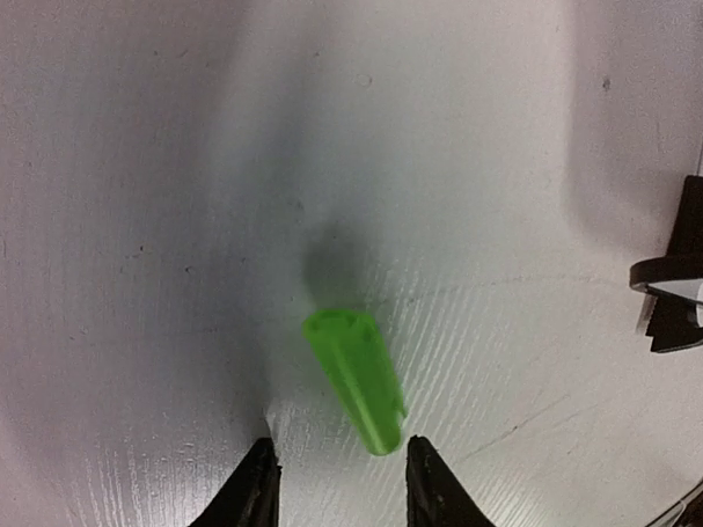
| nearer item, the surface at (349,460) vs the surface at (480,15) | the surface at (480,15) |
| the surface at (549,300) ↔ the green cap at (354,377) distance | 6.6 cm |
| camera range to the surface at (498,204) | 9.5 cm |
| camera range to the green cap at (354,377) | 8.8 cm |
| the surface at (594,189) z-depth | 10.5 cm |
